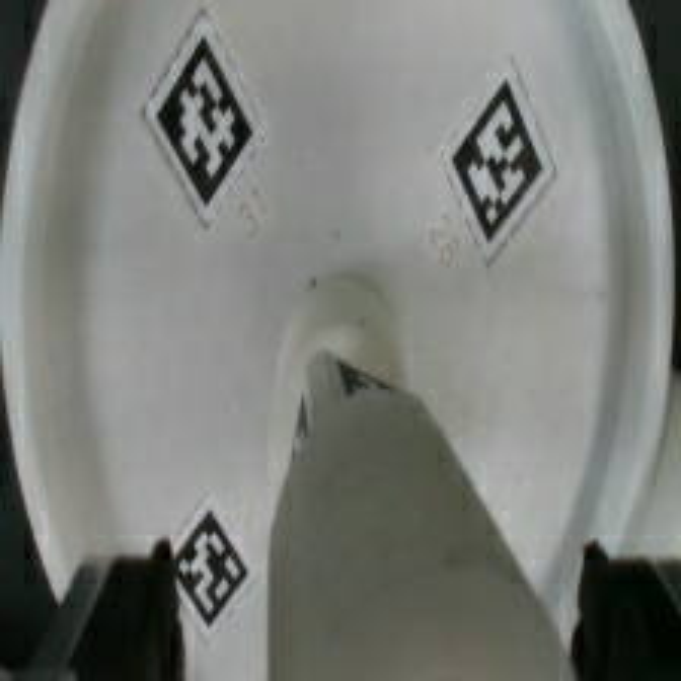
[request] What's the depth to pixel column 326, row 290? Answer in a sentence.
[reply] Pixel column 326, row 290 lies at roughly 6 inches from the camera.
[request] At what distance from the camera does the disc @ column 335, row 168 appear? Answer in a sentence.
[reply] The disc @ column 335, row 168 appears at a camera distance of 6 inches.
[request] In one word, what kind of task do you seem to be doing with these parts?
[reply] Assembly
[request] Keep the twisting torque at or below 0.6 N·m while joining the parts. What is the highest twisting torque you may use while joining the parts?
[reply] The highest twisting torque I may use is 0.6 N·m.
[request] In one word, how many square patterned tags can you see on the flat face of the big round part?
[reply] Three
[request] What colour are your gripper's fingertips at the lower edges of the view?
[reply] Black
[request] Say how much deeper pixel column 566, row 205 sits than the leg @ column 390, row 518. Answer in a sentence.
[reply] Depth-wise, pixel column 566, row 205 exceeds the leg @ column 390, row 518 by 3 inches.
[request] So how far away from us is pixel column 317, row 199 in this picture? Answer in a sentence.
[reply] From where the picture was taken, pixel column 317, row 199 is about 6 inches away.
